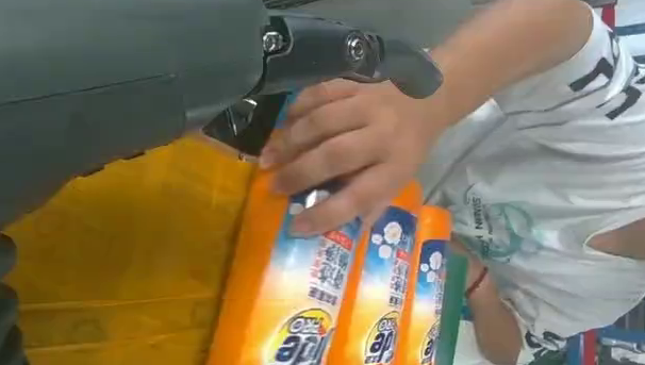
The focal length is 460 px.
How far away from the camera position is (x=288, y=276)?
0.980 feet

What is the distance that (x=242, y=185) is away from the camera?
346 mm

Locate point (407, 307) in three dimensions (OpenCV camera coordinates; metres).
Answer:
(0.089, 0.131, 0.472)

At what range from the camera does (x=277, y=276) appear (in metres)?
0.297

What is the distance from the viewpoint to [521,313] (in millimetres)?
848

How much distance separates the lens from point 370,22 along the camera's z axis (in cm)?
110.3

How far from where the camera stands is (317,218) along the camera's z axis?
29.4cm

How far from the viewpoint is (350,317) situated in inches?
14.84

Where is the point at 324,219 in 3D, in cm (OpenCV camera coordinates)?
(0.1, 2.4, 29.3)

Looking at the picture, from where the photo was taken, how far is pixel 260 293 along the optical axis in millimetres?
294

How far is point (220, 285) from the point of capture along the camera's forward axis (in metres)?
0.331
